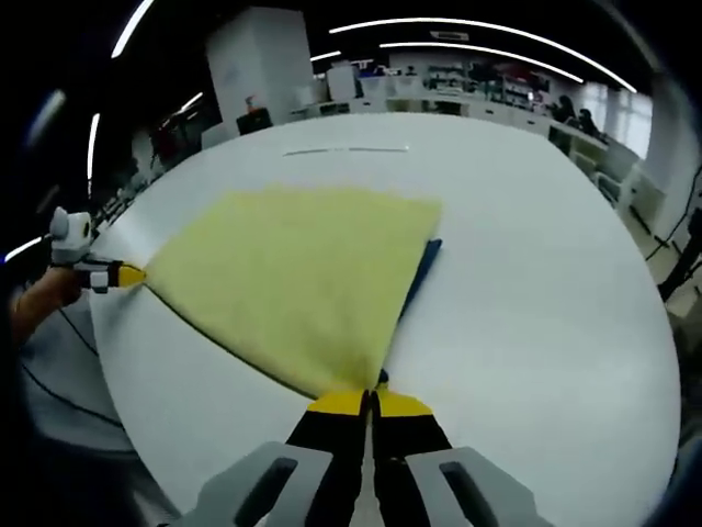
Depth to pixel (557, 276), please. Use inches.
approximately 6.0 in
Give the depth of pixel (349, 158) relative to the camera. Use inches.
approximately 14.9 in
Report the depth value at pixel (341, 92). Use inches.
approximately 71.6 in
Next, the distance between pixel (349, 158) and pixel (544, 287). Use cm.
approximately 36.7 cm
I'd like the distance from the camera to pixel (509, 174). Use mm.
approximately 294 mm
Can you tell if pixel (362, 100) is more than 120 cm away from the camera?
yes
